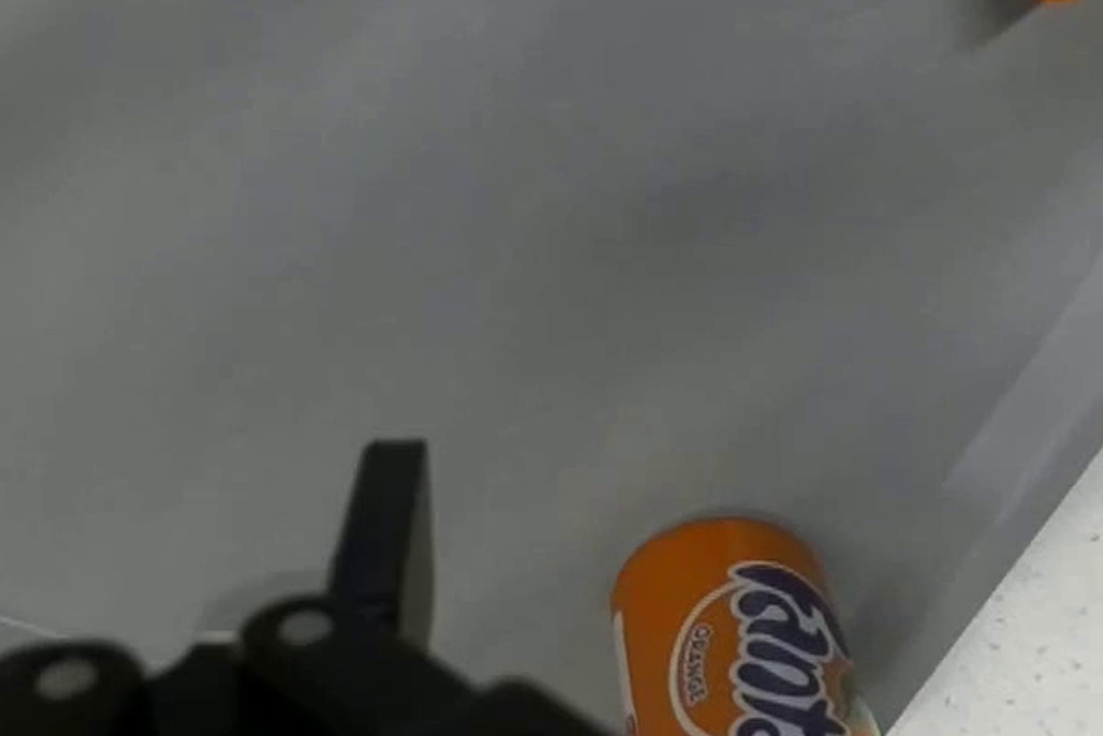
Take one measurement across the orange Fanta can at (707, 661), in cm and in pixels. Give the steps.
True size ≈ 5.2 cm
Edges: (621, 676), (844, 640)
Size in the image = √((844 - 621)² + (676 - 640)²) = 226 px
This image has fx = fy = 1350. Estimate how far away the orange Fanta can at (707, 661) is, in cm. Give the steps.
Distance from the camera = focal length · true size / size in the image = 1350 · 5.2 / 226 = 31.1 cm
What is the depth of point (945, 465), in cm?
34.4
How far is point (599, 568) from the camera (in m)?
0.357
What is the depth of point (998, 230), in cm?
31.1
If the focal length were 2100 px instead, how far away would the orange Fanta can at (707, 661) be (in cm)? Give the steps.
Distance from the camera = focal length · true size / size in the image = 2100 · 5.2 / 226 = 48.3 cm
